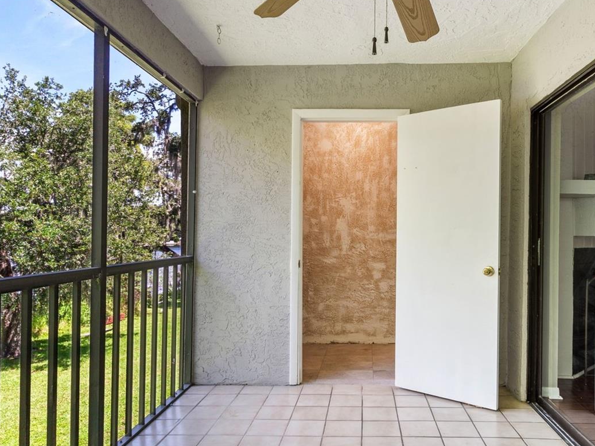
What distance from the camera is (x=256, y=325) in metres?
3.14

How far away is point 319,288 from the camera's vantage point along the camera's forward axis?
14.3 ft

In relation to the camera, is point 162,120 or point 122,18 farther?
point 162,120

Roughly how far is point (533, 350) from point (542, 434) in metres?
0.56

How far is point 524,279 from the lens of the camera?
2562 millimetres

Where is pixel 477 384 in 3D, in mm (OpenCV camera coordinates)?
(1217, 1088, 2540)

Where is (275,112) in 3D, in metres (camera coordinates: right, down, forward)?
(-0.15, -0.86, 3.14)

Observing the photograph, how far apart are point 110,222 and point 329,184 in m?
2.50

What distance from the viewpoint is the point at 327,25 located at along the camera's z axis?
2.46 meters

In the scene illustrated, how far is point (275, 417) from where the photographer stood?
2570 millimetres

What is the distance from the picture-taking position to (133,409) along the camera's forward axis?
2.65m

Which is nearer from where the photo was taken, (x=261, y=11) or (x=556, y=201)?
(x=261, y=11)

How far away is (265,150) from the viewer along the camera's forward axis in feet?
10.3

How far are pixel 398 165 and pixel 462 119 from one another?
0.58 m

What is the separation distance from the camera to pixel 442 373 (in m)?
2.71

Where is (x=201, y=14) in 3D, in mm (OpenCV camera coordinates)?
(-543, -1227, 2461)

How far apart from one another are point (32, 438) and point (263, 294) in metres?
1.51

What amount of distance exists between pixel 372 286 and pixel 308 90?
7.21 ft

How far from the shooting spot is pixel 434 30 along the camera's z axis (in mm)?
1648

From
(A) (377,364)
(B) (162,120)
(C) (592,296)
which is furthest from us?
(A) (377,364)

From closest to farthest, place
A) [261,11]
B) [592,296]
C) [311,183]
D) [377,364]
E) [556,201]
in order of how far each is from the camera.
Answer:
1. [261,11]
2. [592,296]
3. [556,201]
4. [377,364]
5. [311,183]

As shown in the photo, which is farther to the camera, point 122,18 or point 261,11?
point 122,18

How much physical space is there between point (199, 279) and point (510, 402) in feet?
8.01
